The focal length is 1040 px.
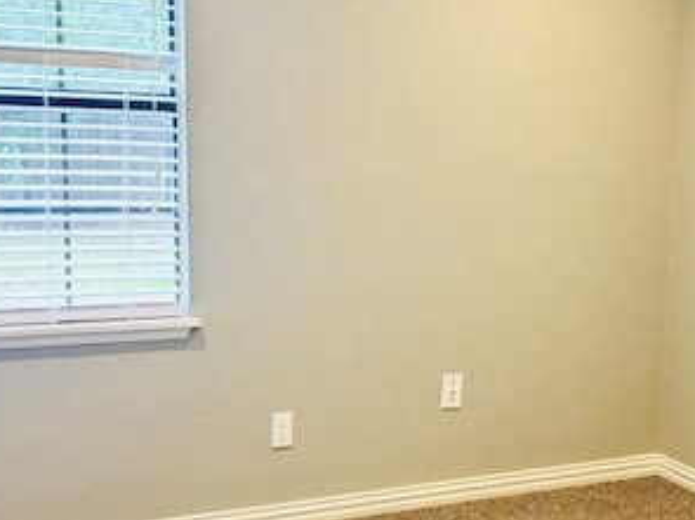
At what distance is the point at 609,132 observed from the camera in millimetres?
3588

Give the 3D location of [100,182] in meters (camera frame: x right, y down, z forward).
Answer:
(-0.68, -0.21, 3.06)

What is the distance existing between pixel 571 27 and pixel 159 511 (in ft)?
6.77

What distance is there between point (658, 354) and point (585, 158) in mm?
813

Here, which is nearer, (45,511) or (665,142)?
(45,511)

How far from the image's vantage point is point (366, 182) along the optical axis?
3.31 metres

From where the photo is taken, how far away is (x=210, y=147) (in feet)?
10.3

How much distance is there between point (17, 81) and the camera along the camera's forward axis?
296cm

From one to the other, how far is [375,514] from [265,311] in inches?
31.0

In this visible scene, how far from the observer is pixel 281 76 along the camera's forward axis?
3.18 m

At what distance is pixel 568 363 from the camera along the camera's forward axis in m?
3.64

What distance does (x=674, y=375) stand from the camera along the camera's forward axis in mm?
3730

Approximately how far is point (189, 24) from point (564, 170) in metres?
1.32

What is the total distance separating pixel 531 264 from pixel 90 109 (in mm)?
1494

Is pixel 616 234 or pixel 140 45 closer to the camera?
pixel 140 45

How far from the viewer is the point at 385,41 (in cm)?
328

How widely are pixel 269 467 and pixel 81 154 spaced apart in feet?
3.62

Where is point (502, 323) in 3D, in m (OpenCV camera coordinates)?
(0.54, 0.22, 3.54)

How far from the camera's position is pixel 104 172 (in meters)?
3.06

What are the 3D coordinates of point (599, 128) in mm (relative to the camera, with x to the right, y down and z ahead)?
(882, -463, 3572)

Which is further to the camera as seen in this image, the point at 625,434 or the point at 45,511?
the point at 625,434
